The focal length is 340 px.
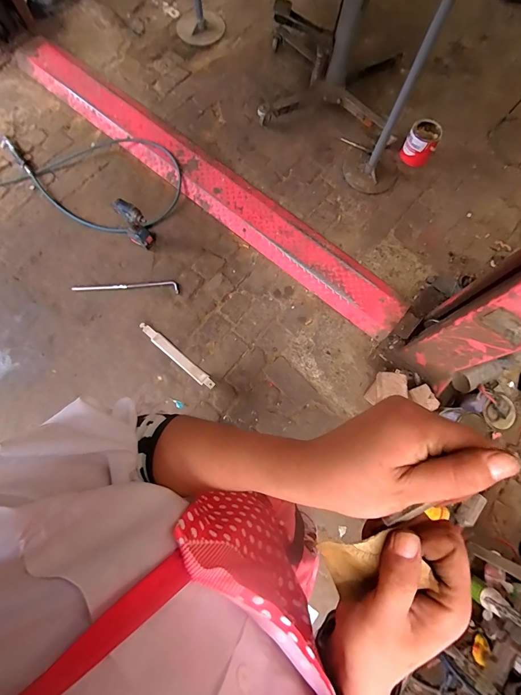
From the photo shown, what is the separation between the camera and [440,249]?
5.498ft

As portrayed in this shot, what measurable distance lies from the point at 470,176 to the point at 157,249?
5.458ft

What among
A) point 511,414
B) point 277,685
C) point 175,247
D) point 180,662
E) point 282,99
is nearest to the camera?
point 180,662

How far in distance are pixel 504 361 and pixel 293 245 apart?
3.457 ft

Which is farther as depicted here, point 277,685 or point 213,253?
point 213,253

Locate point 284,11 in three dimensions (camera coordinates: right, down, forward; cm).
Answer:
(11.0, -157.3, 156.8)

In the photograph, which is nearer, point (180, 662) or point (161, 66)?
point (180, 662)

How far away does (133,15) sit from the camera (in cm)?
205.2

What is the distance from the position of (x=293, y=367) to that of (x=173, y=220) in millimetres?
956

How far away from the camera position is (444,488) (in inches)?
7.00

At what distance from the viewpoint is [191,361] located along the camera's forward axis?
1525 millimetres

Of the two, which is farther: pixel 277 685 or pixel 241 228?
pixel 241 228

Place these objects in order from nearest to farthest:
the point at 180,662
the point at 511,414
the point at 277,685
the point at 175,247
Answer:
the point at 180,662
the point at 277,685
the point at 511,414
the point at 175,247

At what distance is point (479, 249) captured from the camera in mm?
1675

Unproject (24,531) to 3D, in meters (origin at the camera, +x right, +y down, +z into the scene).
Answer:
(-0.124, 0.097, 0.176)

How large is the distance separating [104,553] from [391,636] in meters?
0.177

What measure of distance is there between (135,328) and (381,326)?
113.9 cm

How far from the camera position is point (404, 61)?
1959mm

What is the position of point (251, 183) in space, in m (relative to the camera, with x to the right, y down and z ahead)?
(-0.049, -0.858, 1.754)

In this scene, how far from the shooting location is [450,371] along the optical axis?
128.6 centimetres

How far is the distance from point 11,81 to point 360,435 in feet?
9.100

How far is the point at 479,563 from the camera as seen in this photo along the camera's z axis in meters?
1.210

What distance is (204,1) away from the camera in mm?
2022
